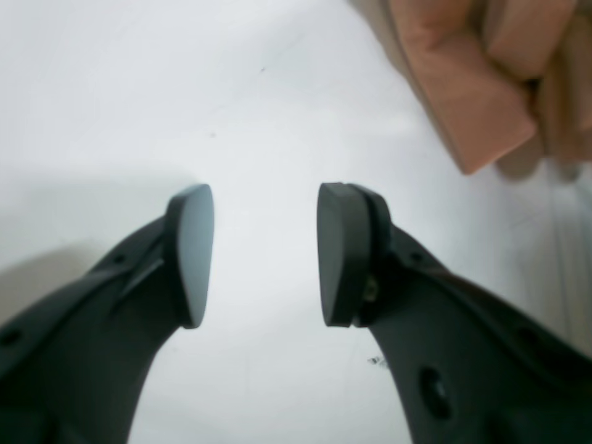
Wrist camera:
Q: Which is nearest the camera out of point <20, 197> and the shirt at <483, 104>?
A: Closer: point <20, 197>
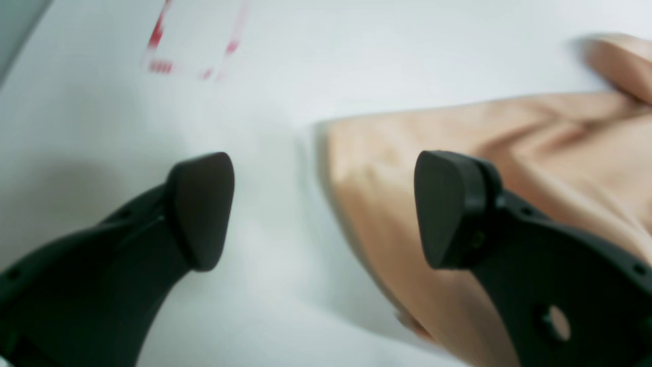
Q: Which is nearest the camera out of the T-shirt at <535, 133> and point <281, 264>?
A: Closer: point <281, 264>
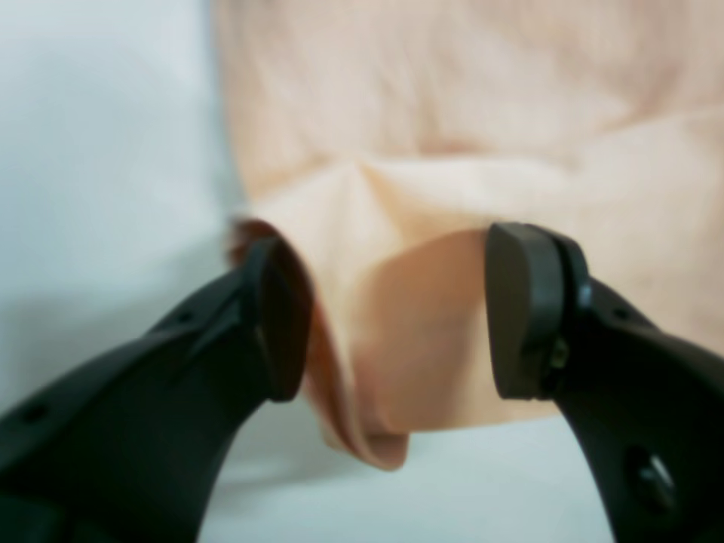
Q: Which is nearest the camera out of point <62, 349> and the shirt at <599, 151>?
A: Closer: the shirt at <599, 151>
